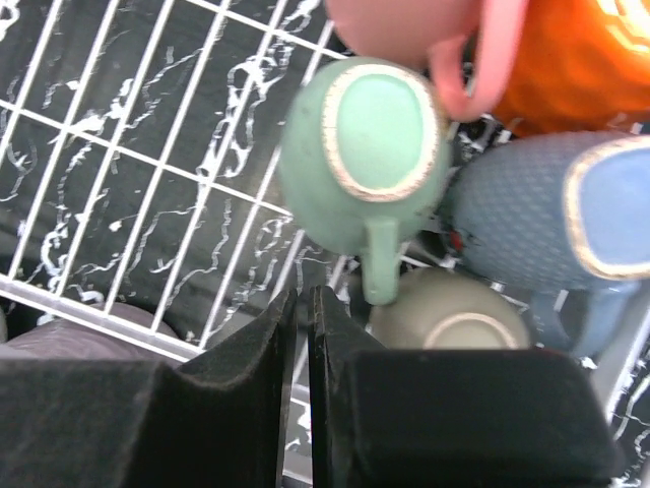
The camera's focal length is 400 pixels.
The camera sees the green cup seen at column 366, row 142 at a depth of 5.6 inches.
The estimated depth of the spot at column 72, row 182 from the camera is 9.7 inches.
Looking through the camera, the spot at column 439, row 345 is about 6.2 inches away.
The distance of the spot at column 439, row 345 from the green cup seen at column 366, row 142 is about 3.2 inches.
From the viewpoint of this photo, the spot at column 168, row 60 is 9.6 inches away.
